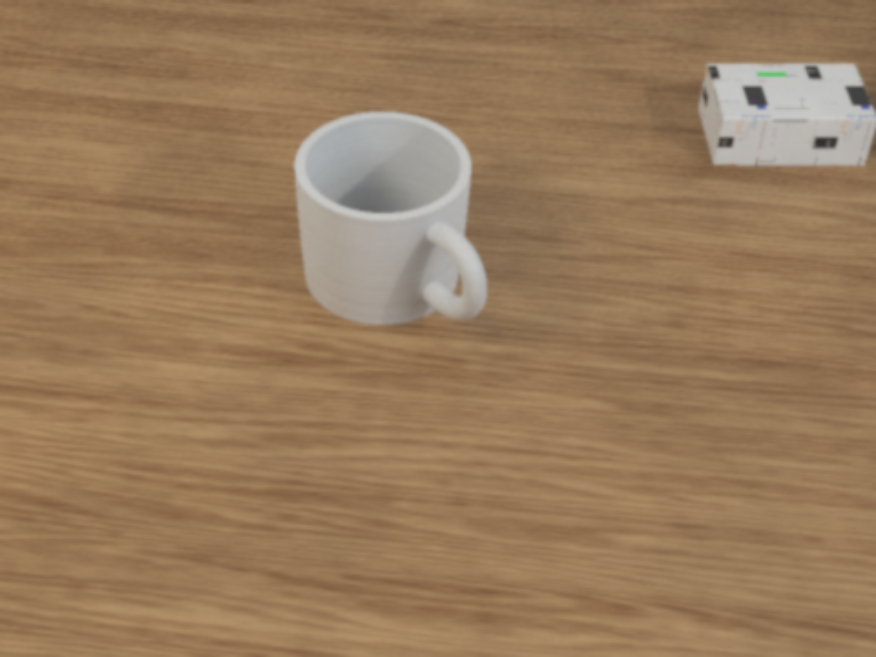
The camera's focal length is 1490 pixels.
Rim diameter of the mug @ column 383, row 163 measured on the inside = 0.067 m
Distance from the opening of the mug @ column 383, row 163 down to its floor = 0.059 m
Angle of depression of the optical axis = 44 degrees
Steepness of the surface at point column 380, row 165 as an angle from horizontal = 88 degrees
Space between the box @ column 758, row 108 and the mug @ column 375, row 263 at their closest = 0.146 m
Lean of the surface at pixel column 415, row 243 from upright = 2 degrees
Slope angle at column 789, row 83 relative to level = 0 degrees
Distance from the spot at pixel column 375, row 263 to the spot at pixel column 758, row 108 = 0.224 m
